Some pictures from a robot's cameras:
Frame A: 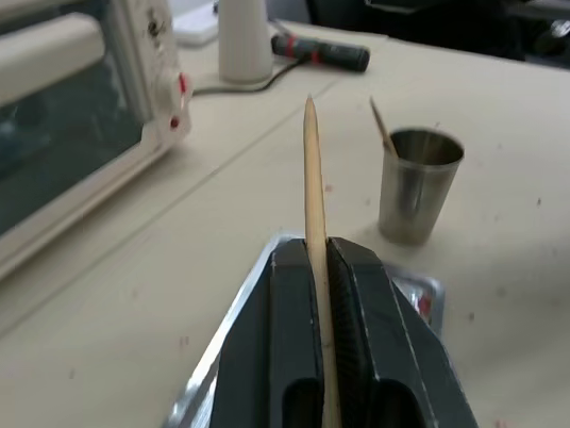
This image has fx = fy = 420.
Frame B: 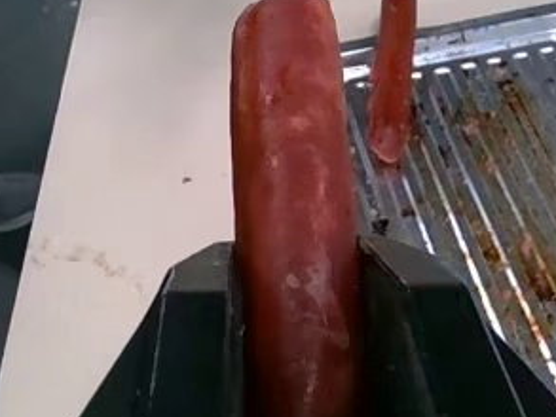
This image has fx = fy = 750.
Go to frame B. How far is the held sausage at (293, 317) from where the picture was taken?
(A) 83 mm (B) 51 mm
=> A
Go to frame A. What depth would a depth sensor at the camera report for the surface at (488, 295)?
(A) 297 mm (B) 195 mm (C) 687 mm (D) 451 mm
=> A
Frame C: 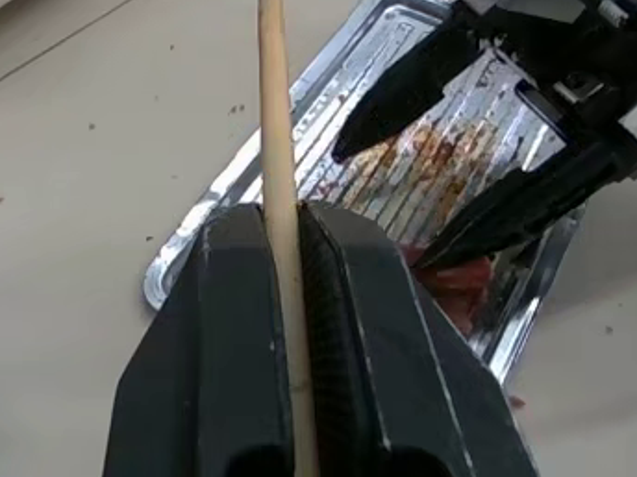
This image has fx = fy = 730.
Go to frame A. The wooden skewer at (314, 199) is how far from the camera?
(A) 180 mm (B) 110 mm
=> B
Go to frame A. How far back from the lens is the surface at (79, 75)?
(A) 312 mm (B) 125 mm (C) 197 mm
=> A
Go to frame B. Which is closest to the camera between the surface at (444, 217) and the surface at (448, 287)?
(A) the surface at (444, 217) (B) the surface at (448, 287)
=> B
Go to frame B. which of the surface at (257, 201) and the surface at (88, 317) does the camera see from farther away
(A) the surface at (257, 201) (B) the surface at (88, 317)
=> B
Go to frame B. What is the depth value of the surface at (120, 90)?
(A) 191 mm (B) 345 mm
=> B
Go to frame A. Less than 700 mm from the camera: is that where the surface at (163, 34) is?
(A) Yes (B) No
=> A
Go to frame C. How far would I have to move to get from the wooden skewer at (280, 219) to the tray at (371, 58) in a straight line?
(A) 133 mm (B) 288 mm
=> B
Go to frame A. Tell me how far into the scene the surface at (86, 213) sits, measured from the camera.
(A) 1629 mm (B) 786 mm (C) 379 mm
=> C
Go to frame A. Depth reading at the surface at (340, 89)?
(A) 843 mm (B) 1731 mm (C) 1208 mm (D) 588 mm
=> D
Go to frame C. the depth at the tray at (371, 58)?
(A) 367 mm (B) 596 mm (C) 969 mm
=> A
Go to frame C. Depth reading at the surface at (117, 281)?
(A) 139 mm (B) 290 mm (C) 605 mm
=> B
